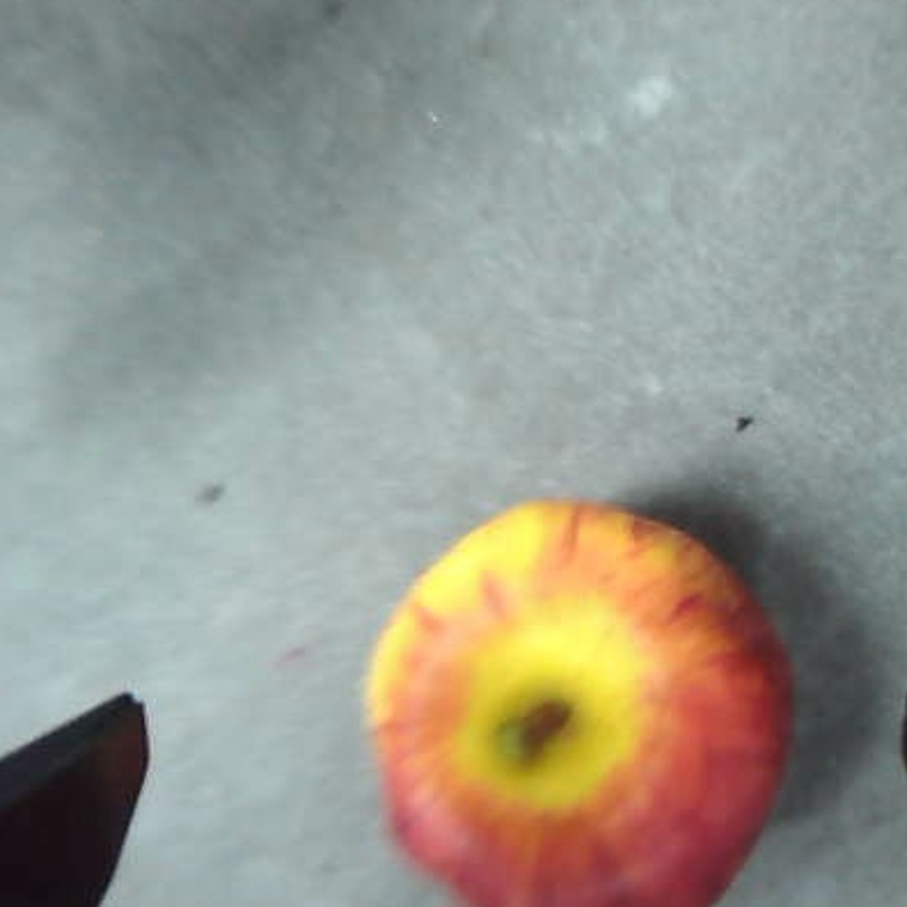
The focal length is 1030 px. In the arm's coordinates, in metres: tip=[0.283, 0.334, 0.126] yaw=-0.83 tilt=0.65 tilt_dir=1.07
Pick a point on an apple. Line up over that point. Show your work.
Apple: at (576, 722)
Spot straight below the gripper: (580, 724)
Offset right in the image: about -0.001 m
Offset up in the image: about 0.001 m
Image right, in the arm's axes = (cos(yaw), sin(yaw)) = (cos(-0.83), sin(-0.83)) = (0.675, -0.738)
Image up, in the arm's axes = (-sin(yaw), cos(yaw)) = (0.738, 0.675)
Move = offset right * image right + offset up * image up = -0.001 * (0.675, -0.738) + 0.001 * (0.738, 0.675) = (0.000, 0.001) m
Target = tip + move = (0.283, 0.334) + (0.000, 0.001) = (0.283, 0.335) m
Distance to move = sqrt(0.000^2 + 0.001^2) = 0.001 m
Lined up before the move (within 0.02 m)? 0.001 < 0.02, so yes
